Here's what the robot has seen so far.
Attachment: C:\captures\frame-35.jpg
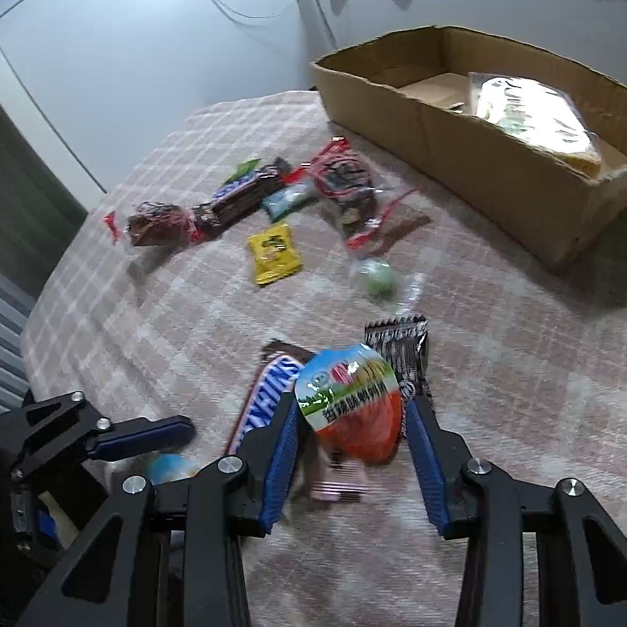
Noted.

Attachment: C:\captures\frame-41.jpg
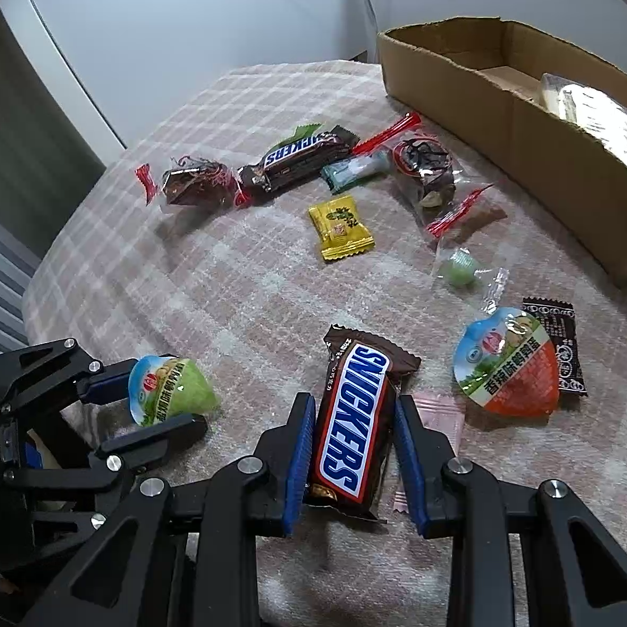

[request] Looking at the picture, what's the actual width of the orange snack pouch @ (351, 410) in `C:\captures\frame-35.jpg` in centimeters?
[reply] 3.7 cm
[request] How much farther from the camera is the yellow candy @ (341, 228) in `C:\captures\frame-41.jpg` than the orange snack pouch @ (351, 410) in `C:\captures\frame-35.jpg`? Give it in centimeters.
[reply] 5.6 cm
